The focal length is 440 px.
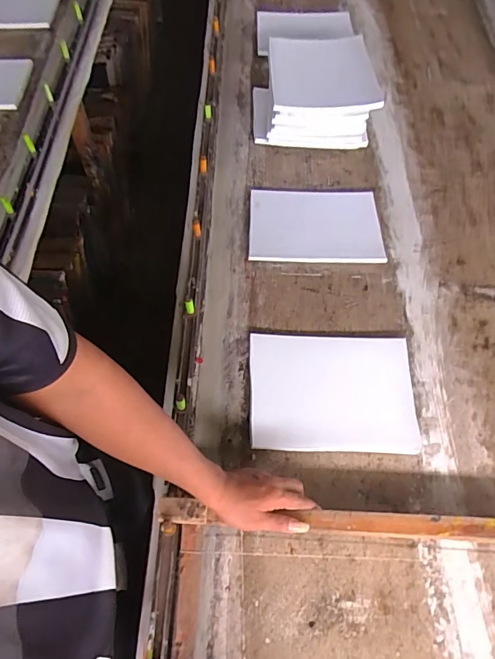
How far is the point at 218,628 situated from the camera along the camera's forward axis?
55.3cm

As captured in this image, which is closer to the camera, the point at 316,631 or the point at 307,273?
the point at 316,631

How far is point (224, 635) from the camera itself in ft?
1.802

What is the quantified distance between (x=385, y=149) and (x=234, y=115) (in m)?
0.369

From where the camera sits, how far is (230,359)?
0.779 metres

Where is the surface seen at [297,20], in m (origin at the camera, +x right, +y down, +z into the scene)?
(0.128, -0.815, 1.262)

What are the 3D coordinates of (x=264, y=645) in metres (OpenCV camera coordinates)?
(0.022, 0.421, 0.546)

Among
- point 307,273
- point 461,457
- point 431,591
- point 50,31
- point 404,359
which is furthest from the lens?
point 50,31

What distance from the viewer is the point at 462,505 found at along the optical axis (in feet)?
2.143

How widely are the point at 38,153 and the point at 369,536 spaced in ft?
3.149

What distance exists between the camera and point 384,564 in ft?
2.016

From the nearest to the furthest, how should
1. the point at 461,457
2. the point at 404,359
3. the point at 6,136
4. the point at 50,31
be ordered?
the point at 461,457
the point at 404,359
the point at 6,136
the point at 50,31

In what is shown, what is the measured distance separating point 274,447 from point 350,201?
57.2 cm

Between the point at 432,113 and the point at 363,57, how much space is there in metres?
0.206

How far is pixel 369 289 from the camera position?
2.874 feet

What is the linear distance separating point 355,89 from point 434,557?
1016mm

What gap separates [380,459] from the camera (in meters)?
0.696

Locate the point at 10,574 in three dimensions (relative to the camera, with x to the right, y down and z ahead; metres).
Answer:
(-0.186, 0.193, 0.315)

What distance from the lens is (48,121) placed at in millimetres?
1002

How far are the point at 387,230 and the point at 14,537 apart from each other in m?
0.877

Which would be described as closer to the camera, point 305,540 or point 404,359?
point 305,540

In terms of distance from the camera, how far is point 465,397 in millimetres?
761

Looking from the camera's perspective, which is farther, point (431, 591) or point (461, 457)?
point (461, 457)
